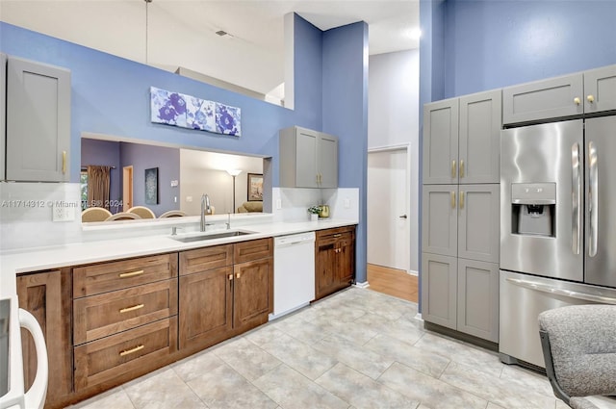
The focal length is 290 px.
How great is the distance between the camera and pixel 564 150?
2.02 metres

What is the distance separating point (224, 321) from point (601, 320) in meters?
2.37

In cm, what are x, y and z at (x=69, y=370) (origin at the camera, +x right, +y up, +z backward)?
(-143, -100, -177)

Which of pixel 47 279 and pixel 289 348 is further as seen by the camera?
pixel 289 348

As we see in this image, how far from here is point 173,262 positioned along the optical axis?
218 cm

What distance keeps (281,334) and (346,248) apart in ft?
5.13

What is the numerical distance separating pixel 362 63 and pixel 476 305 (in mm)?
3279

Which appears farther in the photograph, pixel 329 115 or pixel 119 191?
pixel 329 115

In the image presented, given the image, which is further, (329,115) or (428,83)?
(329,115)

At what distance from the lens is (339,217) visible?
4.30 metres

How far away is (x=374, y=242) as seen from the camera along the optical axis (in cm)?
524

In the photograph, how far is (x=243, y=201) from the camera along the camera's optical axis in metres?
7.15

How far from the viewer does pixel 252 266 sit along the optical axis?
8.93ft

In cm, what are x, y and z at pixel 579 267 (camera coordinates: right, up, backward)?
(182, -42, -197)

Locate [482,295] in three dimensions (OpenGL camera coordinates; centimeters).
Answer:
(145, -76, -245)

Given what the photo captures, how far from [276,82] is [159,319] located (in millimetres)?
5580

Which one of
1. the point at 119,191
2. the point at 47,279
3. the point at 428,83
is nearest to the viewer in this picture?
the point at 47,279

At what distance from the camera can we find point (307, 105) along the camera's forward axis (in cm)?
424

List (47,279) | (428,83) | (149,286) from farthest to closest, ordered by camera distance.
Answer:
(428,83) > (149,286) > (47,279)

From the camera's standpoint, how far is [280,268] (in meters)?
3.00

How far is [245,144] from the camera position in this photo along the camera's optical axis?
345 cm

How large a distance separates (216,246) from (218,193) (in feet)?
14.7

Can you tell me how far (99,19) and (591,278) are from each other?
5965 millimetres
